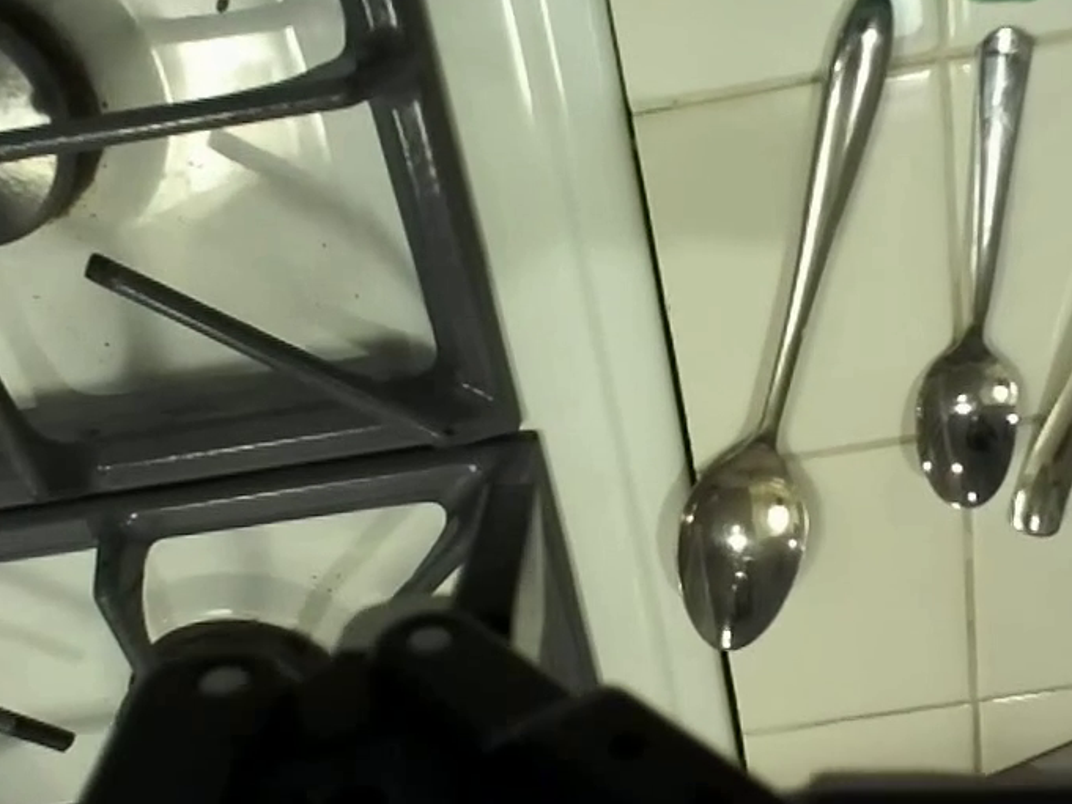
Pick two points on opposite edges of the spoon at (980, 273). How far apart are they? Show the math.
Actual span ~ 13.2 cm
Edge pixels: (957, 505), (1005, 29)
Span in the image = sqrt((1005 - 957)**2 + (505 - 29)**2) = 478 px
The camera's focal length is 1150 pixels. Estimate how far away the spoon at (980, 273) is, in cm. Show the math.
Depth = focal length * actual span / span in the image = 1150 * 13.2 / 478 = 31.8 cm
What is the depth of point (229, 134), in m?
0.325
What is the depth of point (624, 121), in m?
0.296
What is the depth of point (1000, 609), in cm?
38.3
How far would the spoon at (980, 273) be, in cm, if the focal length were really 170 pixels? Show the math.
Depth = focal length * actual span / span in the image = 170 * 13.2 / 478 = 4.7 cm
